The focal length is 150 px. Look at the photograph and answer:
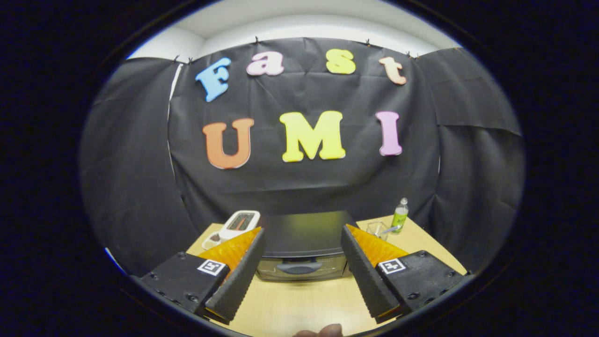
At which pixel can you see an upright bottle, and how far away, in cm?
(399, 216), 52.5 cm

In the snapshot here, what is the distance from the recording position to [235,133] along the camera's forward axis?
2.535ft

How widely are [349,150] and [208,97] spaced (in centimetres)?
97.7

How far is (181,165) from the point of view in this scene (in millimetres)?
731

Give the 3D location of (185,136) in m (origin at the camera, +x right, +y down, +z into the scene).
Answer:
(-0.782, -0.258, 0.733)

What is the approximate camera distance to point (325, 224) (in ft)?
1.429

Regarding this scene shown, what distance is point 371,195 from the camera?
33.33 inches

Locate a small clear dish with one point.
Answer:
[213,239]

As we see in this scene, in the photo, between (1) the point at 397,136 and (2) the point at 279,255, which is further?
(1) the point at 397,136

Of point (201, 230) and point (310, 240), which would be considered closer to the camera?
point (310, 240)

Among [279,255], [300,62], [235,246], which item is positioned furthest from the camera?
[300,62]

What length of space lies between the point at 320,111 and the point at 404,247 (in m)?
0.880

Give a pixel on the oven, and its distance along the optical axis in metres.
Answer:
(303, 248), 0.325 metres

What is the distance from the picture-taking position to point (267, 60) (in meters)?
0.693

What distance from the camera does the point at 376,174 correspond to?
83.0cm

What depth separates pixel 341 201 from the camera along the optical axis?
84.4 cm

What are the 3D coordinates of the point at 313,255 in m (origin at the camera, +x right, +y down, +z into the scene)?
(0.022, 0.229, 0.299)

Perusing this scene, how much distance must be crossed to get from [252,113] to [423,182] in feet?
4.094

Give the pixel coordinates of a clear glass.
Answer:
[376, 229]

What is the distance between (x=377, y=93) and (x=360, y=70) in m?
0.221

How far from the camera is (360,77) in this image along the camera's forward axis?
73.6cm
